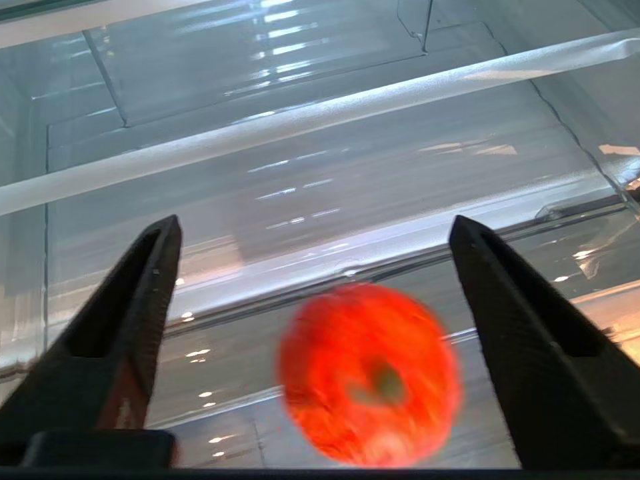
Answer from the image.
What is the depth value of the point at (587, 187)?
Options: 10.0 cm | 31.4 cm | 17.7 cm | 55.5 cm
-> 31.4 cm
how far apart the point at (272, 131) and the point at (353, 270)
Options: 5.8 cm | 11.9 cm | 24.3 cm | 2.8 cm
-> 11.9 cm
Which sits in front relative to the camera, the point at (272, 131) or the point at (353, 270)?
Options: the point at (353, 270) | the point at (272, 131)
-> the point at (272, 131)
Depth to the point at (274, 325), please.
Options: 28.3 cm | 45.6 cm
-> 28.3 cm
